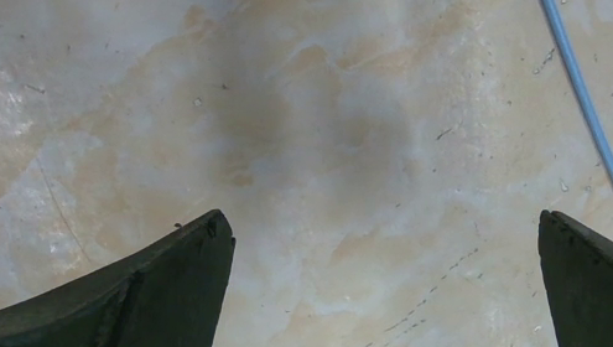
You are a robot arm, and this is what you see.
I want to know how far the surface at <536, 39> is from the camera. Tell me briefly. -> From the viewpoint of this photo, the surface at <536, 39> is 179 millimeters away.
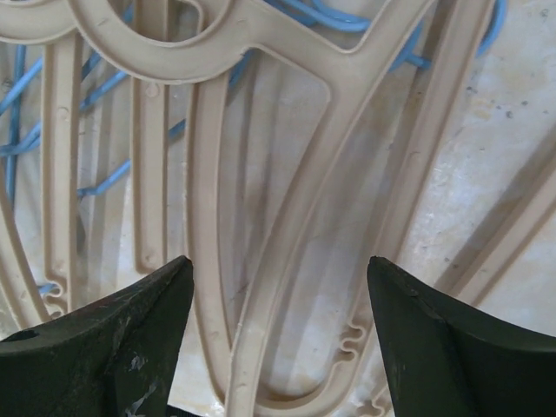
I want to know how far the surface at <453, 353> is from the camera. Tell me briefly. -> From the viewpoint of this photo, the surface at <453, 353> is 73 millimeters away.
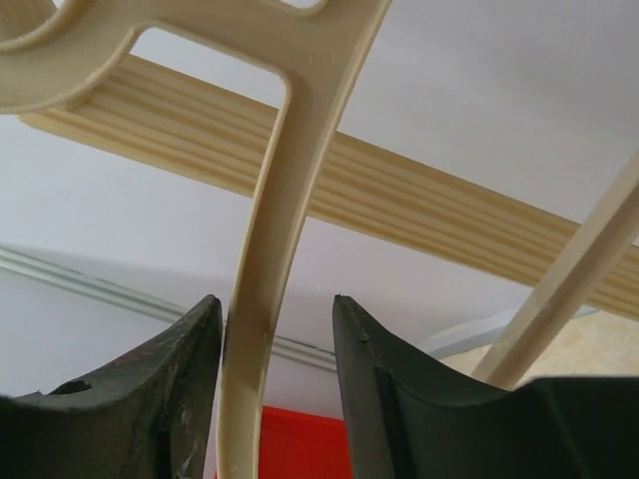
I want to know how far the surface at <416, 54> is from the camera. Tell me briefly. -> From the viewpoint of this photo, the surface at <416, 54> is 342 millimeters away.
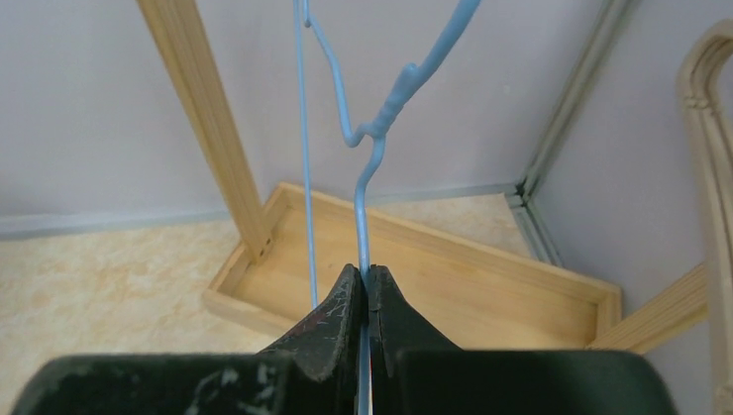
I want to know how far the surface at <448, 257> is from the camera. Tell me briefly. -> From the viewpoint of this photo, the surface at <448, 257> is 702 millimeters away.
